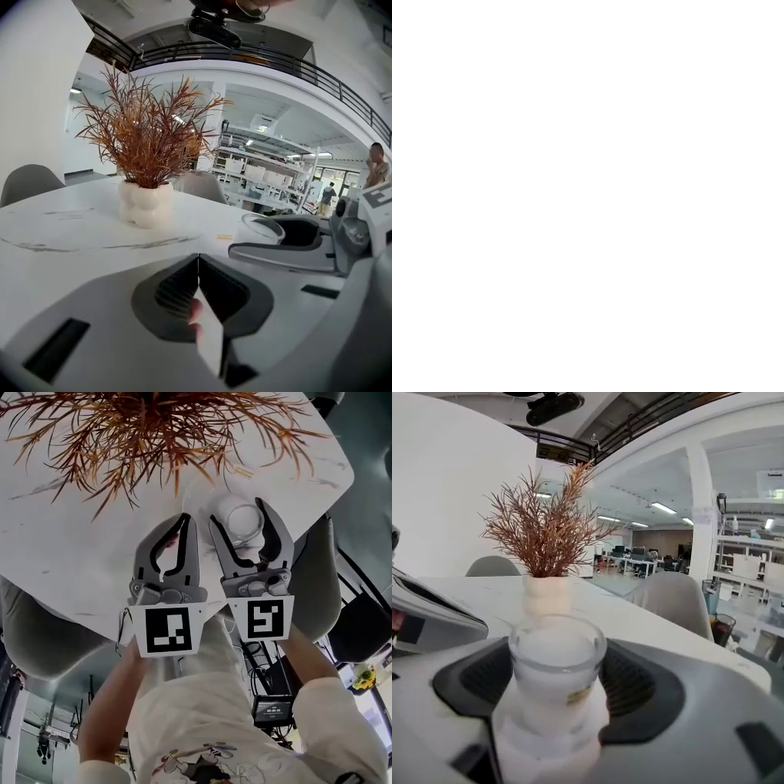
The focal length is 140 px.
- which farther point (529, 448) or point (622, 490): Point (622, 490)
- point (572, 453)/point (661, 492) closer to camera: Point (572, 453)
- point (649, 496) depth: 3.95 m
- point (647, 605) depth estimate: 0.70 m
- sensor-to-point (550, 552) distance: 0.22 m
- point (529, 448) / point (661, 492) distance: 3.98 m
